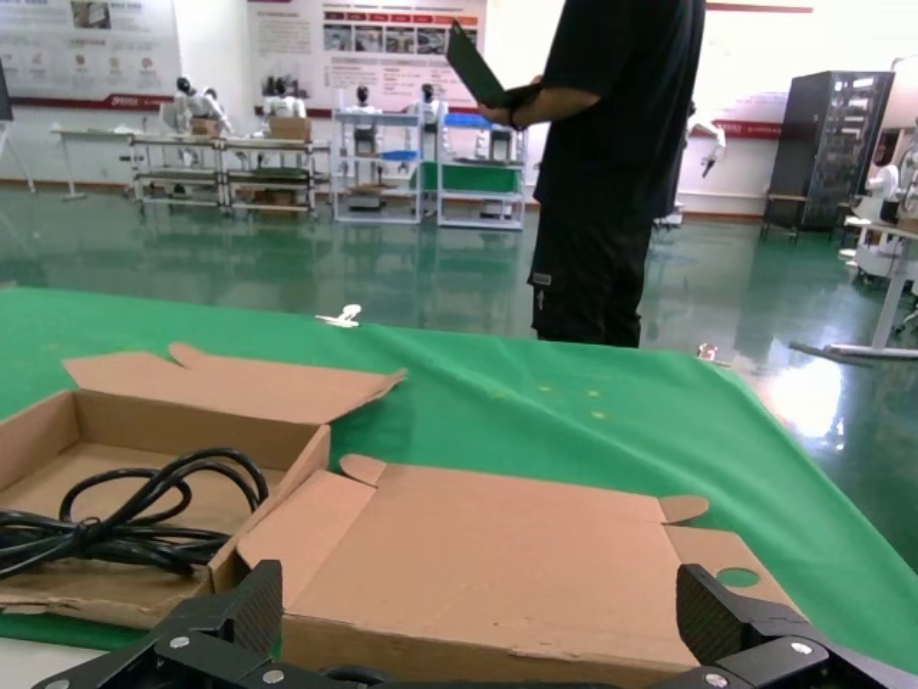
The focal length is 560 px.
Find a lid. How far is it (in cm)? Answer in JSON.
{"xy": [294, 394], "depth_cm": 59.5}
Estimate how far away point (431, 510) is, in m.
0.44
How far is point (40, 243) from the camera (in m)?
4.23
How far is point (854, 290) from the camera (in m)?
4.19
